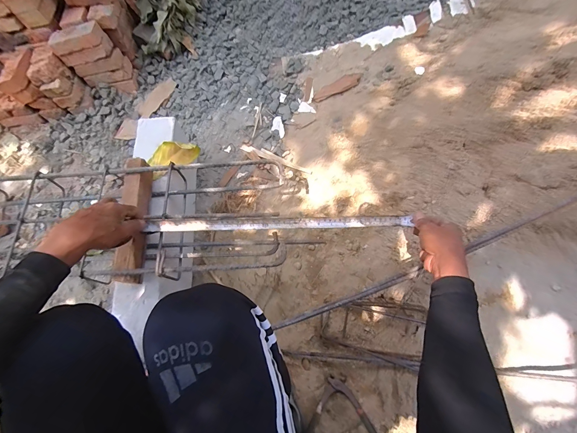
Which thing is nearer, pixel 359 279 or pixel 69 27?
pixel 359 279

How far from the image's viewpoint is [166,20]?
3.160 ft

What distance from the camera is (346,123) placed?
0.874 meters

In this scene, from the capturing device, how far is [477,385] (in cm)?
30.8

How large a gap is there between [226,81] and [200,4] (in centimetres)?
35.2

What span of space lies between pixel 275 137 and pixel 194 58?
18.80 inches

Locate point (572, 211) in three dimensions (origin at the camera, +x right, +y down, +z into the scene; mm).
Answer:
(517, -9, 506)

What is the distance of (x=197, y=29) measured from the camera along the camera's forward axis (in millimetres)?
1054

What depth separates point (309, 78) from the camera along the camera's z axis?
36.50 inches

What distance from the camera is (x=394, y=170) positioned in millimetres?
783

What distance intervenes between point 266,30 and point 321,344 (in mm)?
1080

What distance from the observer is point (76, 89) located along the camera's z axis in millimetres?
921

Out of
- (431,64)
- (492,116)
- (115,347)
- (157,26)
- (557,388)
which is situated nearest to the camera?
(115,347)

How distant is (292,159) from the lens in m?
0.858

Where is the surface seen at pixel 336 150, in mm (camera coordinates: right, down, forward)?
(146, -201, 836)

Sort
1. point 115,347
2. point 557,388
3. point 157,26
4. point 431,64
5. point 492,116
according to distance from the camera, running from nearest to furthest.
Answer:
point 115,347, point 557,388, point 492,116, point 431,64, point 157,26

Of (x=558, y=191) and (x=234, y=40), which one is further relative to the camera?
(x=234, y=40)

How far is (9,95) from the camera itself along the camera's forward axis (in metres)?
0.866

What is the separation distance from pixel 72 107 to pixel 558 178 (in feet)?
4.414

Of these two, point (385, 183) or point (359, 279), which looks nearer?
point (359, 279)

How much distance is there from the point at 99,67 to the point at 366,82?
0.885m

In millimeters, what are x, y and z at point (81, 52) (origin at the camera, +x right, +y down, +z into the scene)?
(-658, -521, 872)

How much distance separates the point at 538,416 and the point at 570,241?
1.035 ft
